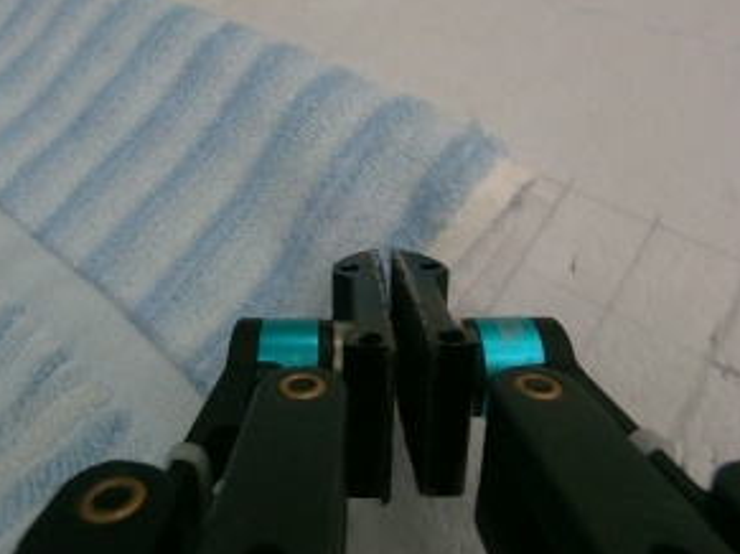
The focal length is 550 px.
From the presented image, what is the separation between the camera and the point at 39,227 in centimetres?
13.6

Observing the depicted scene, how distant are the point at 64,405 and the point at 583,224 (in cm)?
11.1

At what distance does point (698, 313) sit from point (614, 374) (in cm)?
2.2

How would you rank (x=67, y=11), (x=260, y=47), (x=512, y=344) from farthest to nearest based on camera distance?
(x=67, y=11)
(x=260, y=47)
(x=512, y=344)

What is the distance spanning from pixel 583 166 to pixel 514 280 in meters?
0.035

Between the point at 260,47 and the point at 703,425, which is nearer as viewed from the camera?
the point at 703,425

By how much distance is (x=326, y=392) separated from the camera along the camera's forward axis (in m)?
0.068

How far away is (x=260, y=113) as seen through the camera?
0.142 meters

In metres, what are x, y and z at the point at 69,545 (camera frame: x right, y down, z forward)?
(-0.027, 0.024, 0.048)

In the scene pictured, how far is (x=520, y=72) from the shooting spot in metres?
0.148

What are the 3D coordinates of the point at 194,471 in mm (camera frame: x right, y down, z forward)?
(-20, 22, 61)

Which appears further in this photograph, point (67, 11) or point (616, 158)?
point (67, 11)

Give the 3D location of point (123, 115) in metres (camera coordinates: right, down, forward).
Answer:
(-0.070, -0.046, 0.151)

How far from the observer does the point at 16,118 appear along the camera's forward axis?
156mm

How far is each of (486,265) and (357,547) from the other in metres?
0.062

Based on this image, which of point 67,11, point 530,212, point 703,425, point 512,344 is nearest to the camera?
point 512,344

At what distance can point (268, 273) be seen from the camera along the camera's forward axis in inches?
4.25

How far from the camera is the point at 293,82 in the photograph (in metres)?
0.143

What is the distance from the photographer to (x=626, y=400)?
106 millimetres

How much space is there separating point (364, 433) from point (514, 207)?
0.070 meters

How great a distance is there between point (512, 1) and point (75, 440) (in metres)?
0.158

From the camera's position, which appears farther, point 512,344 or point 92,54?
point 92,54

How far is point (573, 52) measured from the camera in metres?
0.150
